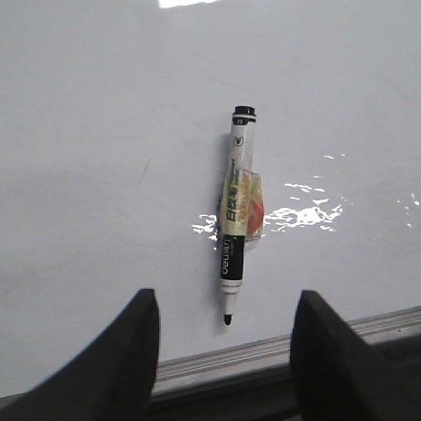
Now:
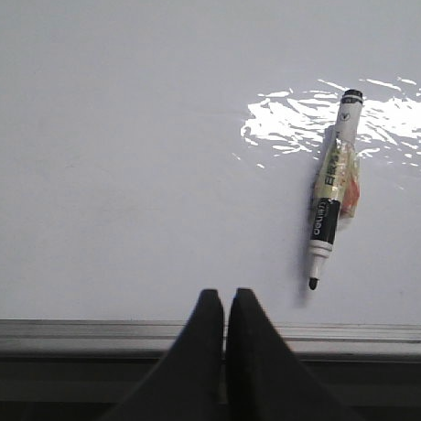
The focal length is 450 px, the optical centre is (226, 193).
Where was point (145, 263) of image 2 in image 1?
[59, 327]
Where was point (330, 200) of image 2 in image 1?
[234, 237]
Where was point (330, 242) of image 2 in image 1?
[239, 278]
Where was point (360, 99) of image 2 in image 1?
[252, 117]
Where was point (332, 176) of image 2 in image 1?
[233, 210]
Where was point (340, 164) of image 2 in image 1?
[240, 197]
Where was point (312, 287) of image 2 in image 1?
[227, 323]
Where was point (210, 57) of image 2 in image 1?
[78, 72]
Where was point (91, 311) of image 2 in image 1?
[14, 386]
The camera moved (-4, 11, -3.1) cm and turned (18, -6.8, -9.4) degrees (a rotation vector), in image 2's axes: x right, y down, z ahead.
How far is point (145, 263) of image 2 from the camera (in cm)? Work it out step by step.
Match in image 1: (59, 327)
Lens distortion: small
With the camera's turn undone = (59, 327) rotated by (-18, 6.8, 9.4) degrees = (64, 462)
Parallax in y = 462 - 263 = 199 px
Pixels from centre = 462 - 193 = 269 px
Depth = (focal length * move down - pixels from centre * move ahead) / parallax = (450 * 11 - 269 * (-3.1)) / 199 = (4950 - (-833.9)) / 199 = 5783.9 / 199 = 29.1 cm
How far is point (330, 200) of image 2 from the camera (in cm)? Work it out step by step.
Match in image 1: (234, 237)
Lens distortion: small
With the camera's turn undone = (234, 237) rotated by (-18, 6.8, 9.4) degrees = (271, 396)
Parallax in y = 396 - 200 = 196 px
Pixels from centre = 396 - 193 = 203 px
Depth = (focal length * move down - pixels from centre * move ahead) / parallax = (450 * 11 - 203 * (-3.1)) / 196 = (4950 - (-629.3)) / 196 = 5579.3 / 196 = 28.5 cm
